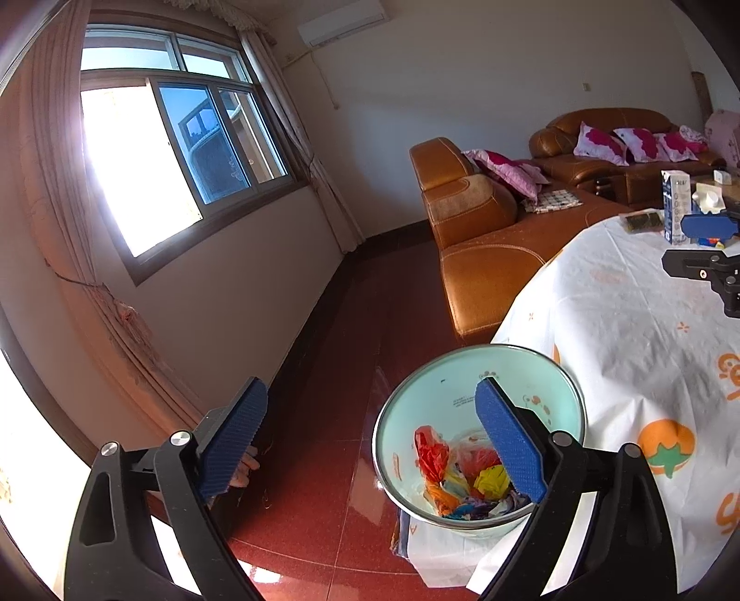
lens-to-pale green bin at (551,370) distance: 0.3 meters.
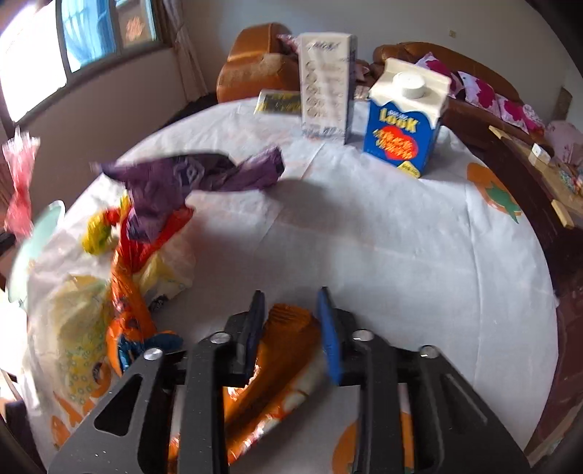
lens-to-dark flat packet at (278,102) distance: 0.3 meters.
